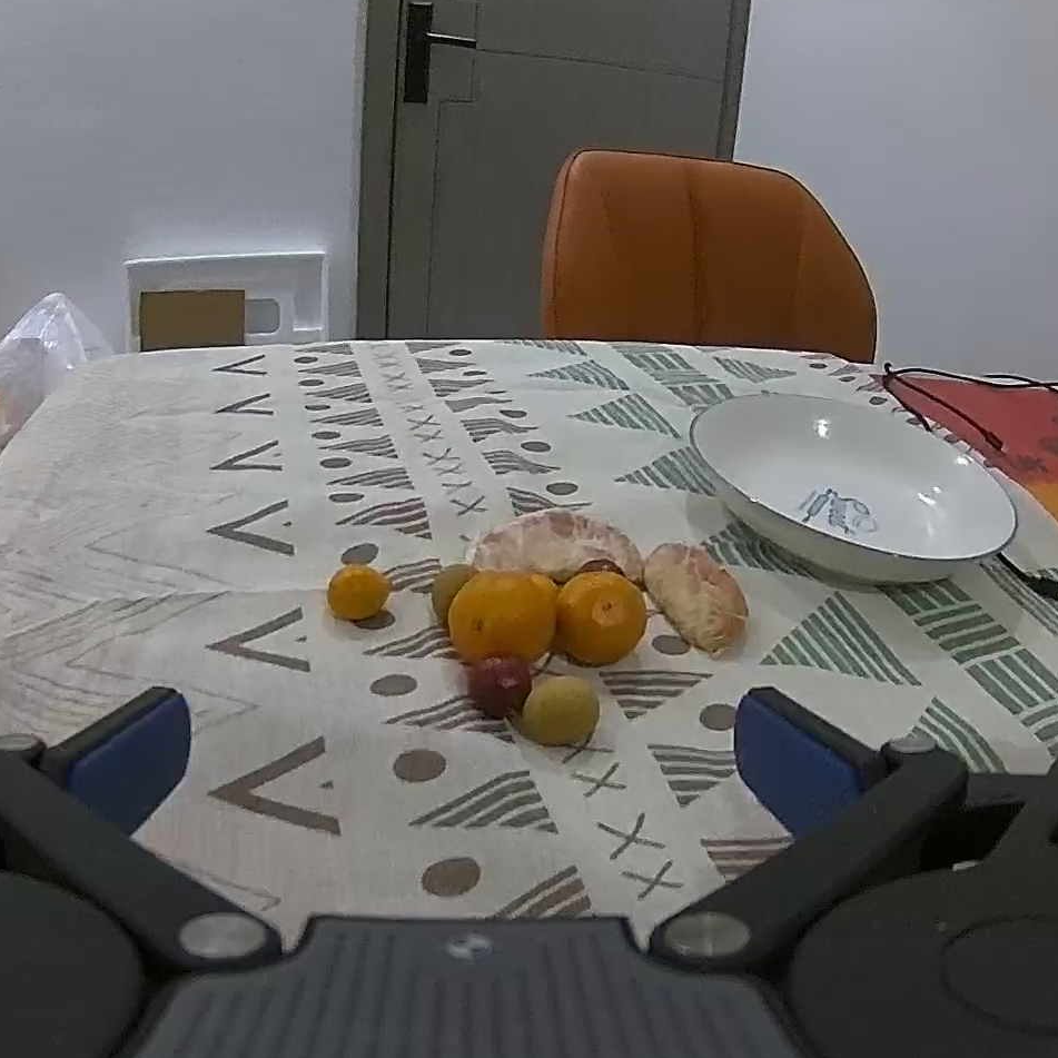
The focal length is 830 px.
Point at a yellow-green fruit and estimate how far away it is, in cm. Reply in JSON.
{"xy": [560, 710], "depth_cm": 29.4}
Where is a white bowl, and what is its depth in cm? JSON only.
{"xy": [862, 494], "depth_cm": 48.7}
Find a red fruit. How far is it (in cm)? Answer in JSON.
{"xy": [497, 685], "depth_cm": 30.3}
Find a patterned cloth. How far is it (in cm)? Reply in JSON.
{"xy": [164, 530], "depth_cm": 40.3}
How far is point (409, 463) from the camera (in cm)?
48.5
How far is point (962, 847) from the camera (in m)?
0.08
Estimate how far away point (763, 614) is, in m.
0.38
